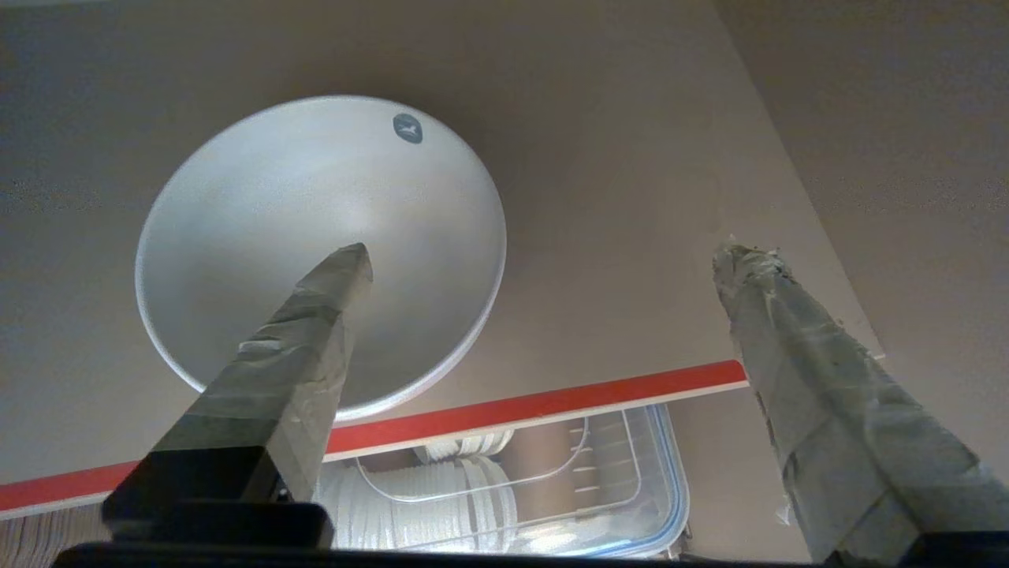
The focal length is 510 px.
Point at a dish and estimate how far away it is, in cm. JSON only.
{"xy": [315, 198], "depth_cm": 22.1}
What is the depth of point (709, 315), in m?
0.227
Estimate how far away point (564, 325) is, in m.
0.224
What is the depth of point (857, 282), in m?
0.222
